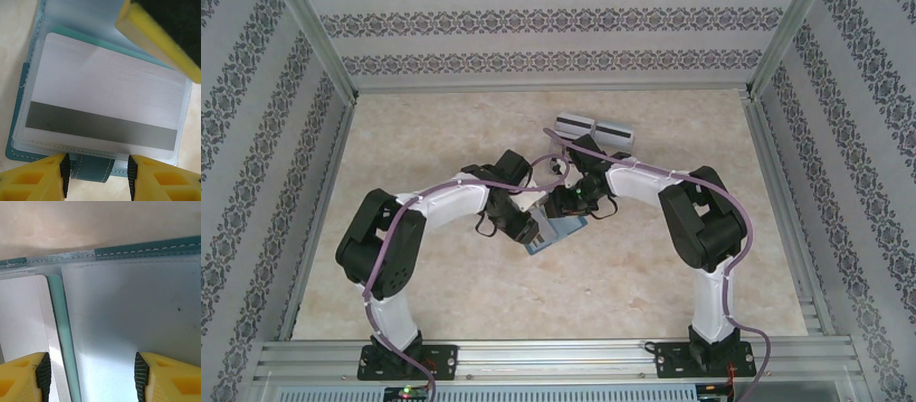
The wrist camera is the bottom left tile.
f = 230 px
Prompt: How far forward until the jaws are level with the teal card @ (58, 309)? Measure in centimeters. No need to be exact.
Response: 2

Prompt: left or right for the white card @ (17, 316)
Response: left

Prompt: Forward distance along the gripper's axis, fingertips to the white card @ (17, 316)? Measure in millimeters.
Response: 24

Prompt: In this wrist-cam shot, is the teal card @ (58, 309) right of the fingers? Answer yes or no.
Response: No

